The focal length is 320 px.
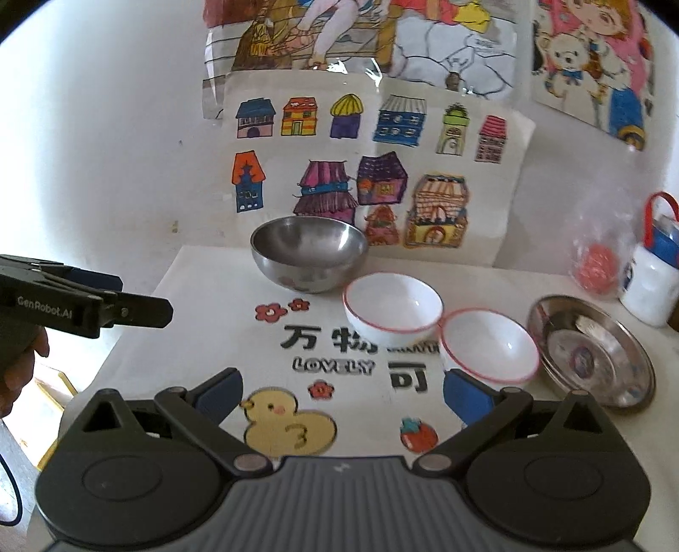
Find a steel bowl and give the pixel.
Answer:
(309,253)

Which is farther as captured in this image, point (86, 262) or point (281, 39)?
point (86, 262)

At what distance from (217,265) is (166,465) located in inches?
13.06

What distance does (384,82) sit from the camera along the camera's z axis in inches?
11.60

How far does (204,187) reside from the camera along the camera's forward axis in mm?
344

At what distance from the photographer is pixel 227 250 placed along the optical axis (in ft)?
1.247

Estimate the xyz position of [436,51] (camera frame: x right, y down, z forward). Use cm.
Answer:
(10.9, -28.5, 27.5)

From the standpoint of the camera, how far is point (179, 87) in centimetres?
27.8

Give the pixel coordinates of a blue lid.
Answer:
(663,247)

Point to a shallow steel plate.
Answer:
[590, 357]

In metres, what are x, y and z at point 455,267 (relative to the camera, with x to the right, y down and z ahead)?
(0.147, -0.036, 0.393)

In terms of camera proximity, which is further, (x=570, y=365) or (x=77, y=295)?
(x=570, y=365)

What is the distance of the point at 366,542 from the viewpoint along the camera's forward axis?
0.035m

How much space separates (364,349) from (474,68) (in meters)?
0.348

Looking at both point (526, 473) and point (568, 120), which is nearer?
point (526, 473)

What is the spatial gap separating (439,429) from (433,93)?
13.56 inches

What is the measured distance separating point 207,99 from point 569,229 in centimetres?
52.6

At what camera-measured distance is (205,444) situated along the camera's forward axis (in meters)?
0.057

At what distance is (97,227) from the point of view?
13.93 inches

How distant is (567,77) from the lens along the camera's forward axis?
0.902 feet
